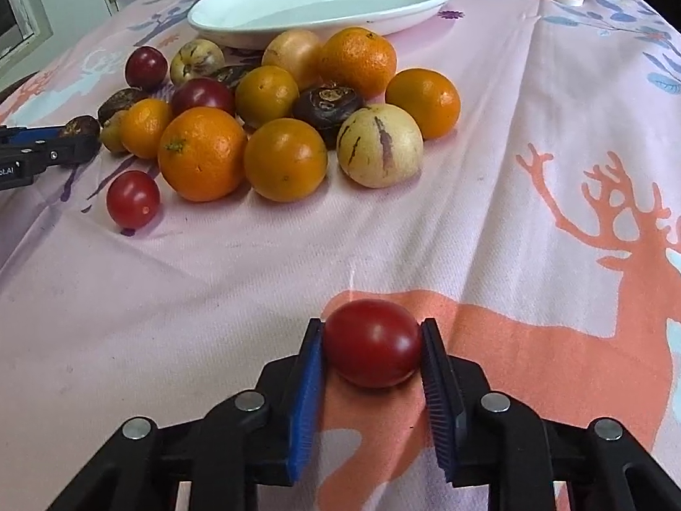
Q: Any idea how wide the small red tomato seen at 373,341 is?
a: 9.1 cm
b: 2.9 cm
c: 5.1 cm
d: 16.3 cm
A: b
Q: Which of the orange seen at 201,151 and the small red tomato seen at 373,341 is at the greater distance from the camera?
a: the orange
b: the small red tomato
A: a
